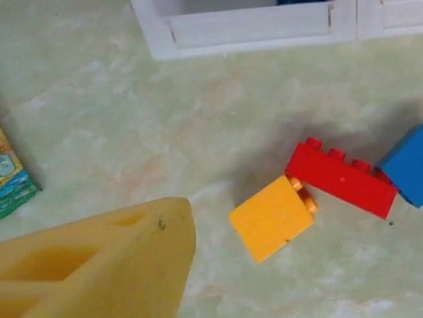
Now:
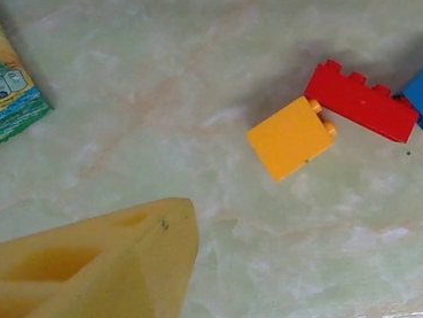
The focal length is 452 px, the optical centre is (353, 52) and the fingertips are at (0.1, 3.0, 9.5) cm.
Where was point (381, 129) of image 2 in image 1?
[361, 203]
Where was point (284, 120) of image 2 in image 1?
[265, 200]
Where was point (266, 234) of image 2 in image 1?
[251, 311]
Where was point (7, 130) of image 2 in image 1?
out of view
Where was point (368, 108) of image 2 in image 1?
[348, 184]
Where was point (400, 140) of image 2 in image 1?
[380, 215]
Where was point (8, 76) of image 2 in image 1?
out of view
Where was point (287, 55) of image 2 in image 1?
[270, 128]
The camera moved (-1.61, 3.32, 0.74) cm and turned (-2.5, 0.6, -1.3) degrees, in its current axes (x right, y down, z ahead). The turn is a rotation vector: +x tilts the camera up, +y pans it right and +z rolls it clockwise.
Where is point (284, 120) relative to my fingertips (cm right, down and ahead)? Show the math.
Same point in image 1: (265, 200)
Lens distortion: small
Without the rotation = (265, 200) rotated by (2.5, -0.6, 1.3) degrees = (258, 177)
Parallax in y = 177 - 120 = 57 px
Pixels from centre = 177 - 52 = 125 px
Depth = (focal length * move down - pixels from centre * move ahead) / parallax = (452 * 3.32 - 125 * 0.74) / 57 = (1500.64 - 92.5) / 57 = 1408.14 / 57 = 24.7 cm
Right of the camera = (x - centre x) * depth / focal length = (284 - 353) * 24.7 / 452 = -3.8 cm
Down from the camera = (y - centre y) * depth / focal length = (120 - 52) * 24.7 / 452 = 3.7 cm
Offset = (right, down, depth) - fingertips = (-3.8, 3.7, 24.7) - (0.1, 3.0, 9.5) = (-3.9, 0.7, 15.2) cm
Between the fingers? no
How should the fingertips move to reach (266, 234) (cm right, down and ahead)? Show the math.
Same point in image 1: (251, 311)
Lens distortion: small
Without the rotation = (251, 311) rotated by (2.5, -0.6, 1.3) degrees = (243, 284)
Parallax in y = 284 - 234 = 50 px
Pixels from centre = 284 - 52 = 232 px
Depth = (focal length * move down - pixels from centre * move ahead) / parallax = (452 * 3.32 - 232 * 0.74) / 50 = (1500.64 - 171.68) / 50 = 1328.96 / 50 = 26.6 cm
Right of the camera = (x - centre x) * depth / focal length = (266 - 353) * 26.6 / 452 = -5.1 cm
Down from the camera = (y - centre y) * depth / focal length = (234 - 52) * 26.6 / 452 = 10.7 cm
Offset = (right, down, depth) - fingertips = (-5.1, 10.7, 26.6) - (0.1, 3.0, 9.5) = (-5.2, 7.7, 17.1) cm
Between the fingers? no
